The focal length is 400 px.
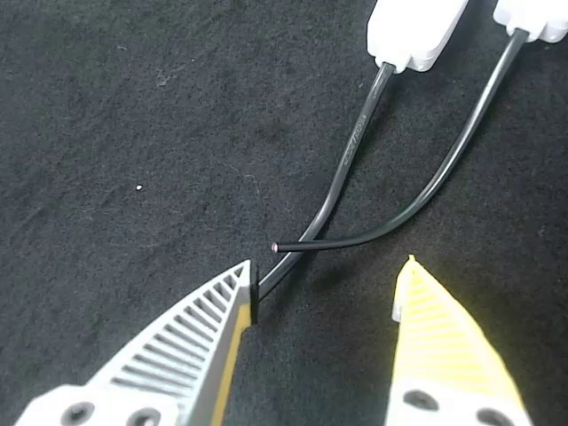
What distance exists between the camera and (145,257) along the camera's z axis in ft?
0.544

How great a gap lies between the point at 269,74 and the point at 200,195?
0.060m

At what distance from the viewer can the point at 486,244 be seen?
14.3cm

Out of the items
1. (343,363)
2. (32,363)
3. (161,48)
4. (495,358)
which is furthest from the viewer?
(161,48)

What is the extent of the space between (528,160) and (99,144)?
17.5 cm

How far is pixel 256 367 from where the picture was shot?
148 millimetres

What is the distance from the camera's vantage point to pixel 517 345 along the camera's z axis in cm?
13.4

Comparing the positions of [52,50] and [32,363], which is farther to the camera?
[52,50]

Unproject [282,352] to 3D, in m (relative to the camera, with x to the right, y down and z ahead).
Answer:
(0.003, 0.053, 0.147)

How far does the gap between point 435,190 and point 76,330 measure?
0.151m

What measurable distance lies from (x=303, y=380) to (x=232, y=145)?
3.75 inches

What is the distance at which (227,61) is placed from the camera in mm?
180

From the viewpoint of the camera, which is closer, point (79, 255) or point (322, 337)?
point (322, 337)

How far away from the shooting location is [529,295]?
0.448 ft

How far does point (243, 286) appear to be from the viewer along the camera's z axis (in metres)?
0.111

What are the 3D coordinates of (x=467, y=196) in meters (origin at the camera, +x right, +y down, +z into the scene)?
(0.070, -0.004, 0.148)

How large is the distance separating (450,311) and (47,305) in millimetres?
155

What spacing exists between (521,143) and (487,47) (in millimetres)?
41

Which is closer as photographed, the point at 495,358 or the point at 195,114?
the point at 495,358

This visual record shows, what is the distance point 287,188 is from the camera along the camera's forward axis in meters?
0.161

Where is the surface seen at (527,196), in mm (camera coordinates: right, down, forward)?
(90, -4, 144)

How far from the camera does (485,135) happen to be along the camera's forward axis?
0.498ft

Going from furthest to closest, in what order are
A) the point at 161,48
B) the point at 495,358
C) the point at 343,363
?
the point at 161,48 > the point at 343,363 > the point at 495,358
